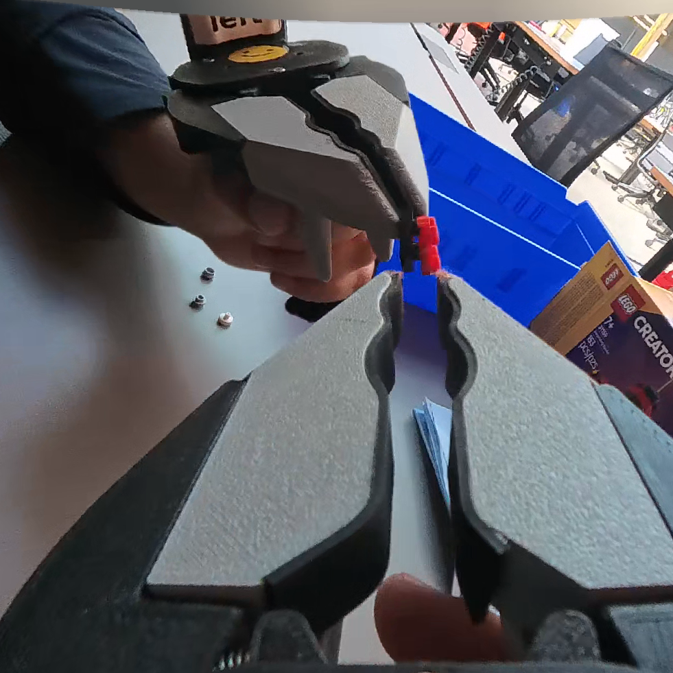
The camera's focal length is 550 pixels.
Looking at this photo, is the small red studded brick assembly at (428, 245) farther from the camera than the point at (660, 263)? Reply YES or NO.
NO
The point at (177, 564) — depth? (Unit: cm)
7 cm
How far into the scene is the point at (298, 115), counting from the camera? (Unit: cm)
19 cm
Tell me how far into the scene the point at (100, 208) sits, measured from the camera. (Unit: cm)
37 cm
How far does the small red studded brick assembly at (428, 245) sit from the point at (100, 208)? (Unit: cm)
29 cm
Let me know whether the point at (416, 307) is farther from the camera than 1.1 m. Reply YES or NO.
NO
